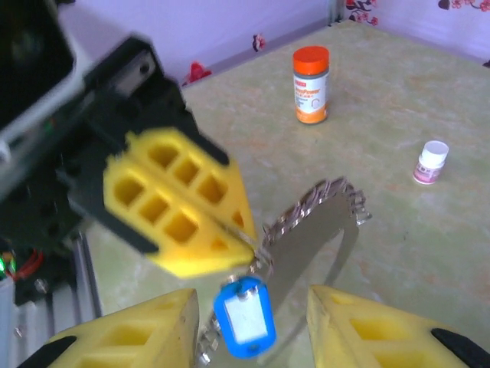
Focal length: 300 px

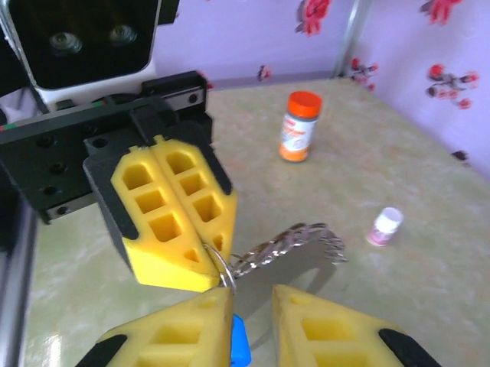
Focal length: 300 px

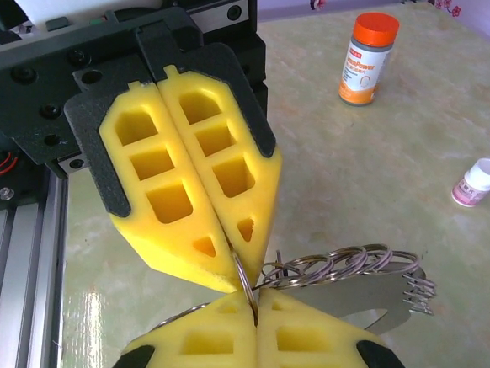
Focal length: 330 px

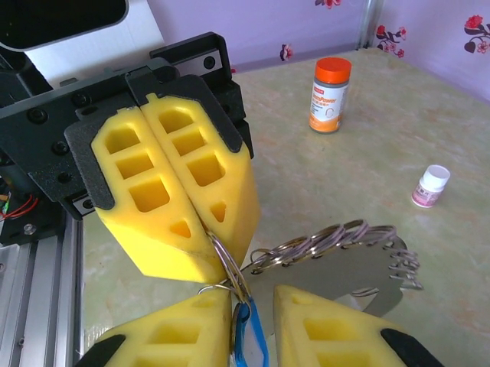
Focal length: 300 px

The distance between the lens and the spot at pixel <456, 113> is 53.1cm.
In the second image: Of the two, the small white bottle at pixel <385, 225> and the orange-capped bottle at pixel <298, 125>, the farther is the orange-capped bottle.
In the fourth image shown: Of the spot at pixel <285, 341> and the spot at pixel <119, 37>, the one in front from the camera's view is the spot at pixel <285, 341>.
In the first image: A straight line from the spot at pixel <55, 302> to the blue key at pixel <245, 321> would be 33.6cm long.
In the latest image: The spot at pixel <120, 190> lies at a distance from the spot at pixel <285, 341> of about 6.2cm.
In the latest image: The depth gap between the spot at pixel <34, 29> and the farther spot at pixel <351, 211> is 28.0cm.
